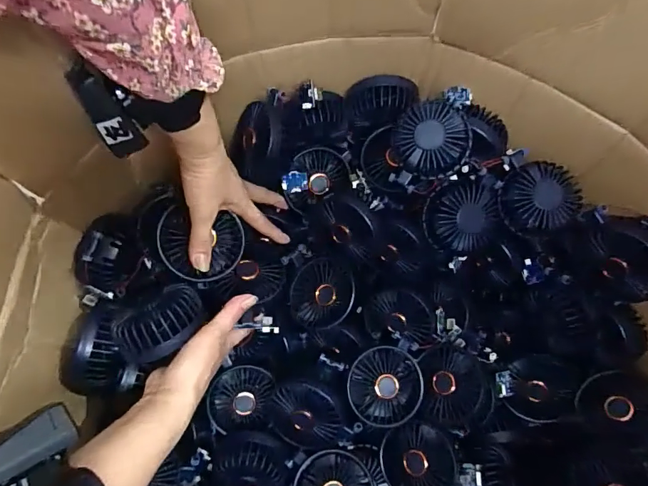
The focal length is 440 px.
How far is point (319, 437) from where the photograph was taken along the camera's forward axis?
0.49m

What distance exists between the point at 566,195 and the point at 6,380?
58.8 cm

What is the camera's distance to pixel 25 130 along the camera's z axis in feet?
1.14

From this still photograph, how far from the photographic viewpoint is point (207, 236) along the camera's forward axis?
432 millimetres

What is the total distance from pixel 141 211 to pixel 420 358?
1.221 feet

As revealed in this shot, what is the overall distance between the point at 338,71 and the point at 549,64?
22.1 centimetres

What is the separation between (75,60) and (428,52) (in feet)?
1.13

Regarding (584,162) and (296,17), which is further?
(584,162)

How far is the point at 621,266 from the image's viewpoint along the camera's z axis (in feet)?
1.52

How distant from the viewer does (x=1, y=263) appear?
37.5 cm

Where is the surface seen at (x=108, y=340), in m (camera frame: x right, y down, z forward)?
(-0.217, 0.098, 0.444)

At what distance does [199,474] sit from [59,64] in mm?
444

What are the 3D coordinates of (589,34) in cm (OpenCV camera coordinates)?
(24.3, -19.1, 40.5)

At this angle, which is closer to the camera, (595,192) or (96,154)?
(96,154)

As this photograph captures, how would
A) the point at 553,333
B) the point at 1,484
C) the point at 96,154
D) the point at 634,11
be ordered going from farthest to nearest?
the point at 553,333 > the point at 96,154 > the point at 634,11 > the point at 1,484

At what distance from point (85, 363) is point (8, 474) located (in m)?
0.17

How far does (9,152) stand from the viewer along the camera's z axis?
1.139 feet

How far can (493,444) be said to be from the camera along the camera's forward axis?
541 millimetres

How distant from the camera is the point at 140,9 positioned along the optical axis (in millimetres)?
256

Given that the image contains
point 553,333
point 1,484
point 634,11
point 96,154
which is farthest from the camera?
point 553,333

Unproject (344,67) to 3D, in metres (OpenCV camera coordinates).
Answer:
(0.024, -0.200, 0.504)

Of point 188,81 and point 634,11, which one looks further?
point 634,11

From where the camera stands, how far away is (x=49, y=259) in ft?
1.46
